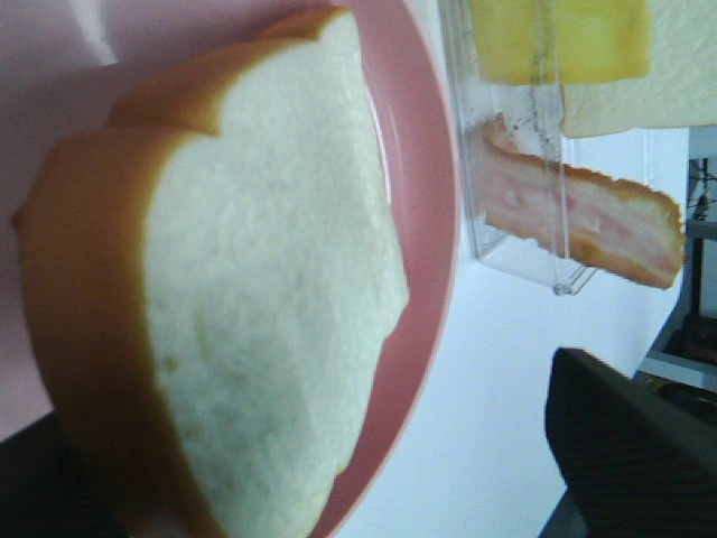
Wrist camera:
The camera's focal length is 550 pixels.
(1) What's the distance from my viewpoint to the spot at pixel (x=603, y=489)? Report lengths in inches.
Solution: 3.9
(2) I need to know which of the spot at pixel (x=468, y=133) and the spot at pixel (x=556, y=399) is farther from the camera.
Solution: spot at pixel (x=468, y=133)
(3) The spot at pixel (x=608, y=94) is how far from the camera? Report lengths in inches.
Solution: 11.9
